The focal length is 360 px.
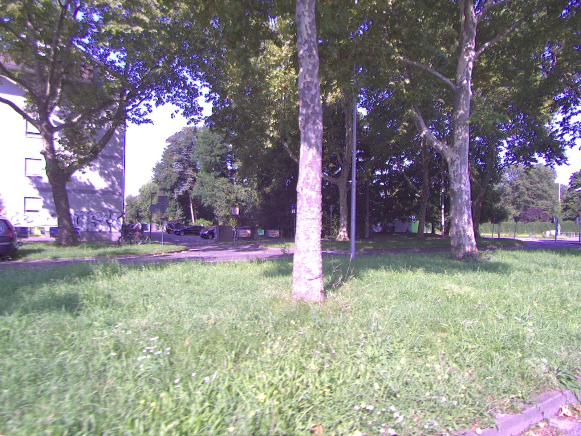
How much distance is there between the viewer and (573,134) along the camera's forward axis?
29535mm

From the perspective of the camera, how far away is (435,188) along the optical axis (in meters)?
47.7

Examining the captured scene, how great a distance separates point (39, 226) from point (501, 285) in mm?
24487

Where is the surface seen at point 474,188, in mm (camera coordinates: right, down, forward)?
(20506, -3197, 40930)

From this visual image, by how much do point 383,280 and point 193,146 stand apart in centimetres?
4991

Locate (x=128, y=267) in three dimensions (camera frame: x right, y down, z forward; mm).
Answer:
(-3464, 1012, 7470)

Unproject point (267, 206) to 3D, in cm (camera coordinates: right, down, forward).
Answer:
(-243, -113, 3648)

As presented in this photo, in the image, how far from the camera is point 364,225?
37.1 m

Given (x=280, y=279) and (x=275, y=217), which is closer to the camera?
(x=280, y=279)

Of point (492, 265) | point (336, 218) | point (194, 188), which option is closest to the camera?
point (492, 265)

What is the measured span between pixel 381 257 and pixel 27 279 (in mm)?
9254

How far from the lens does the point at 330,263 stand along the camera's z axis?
9.21 metres

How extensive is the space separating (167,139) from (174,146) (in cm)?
183

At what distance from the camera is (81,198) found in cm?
2705

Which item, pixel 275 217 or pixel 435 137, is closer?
pixel 435 137

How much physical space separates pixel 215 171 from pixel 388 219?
26.0m

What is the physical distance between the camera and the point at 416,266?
8349 millimetres

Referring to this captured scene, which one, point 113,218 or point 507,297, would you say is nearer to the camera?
point 507,297

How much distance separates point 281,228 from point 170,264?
94.6 ft

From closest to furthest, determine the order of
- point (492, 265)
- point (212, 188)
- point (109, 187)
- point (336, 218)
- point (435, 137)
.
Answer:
point (492, 265) → point (435, 137) → point (109, 187) → point (336, 218) → point (212, 188)

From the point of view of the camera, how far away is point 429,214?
45.9m

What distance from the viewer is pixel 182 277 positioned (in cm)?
680

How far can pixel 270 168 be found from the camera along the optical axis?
3555cm
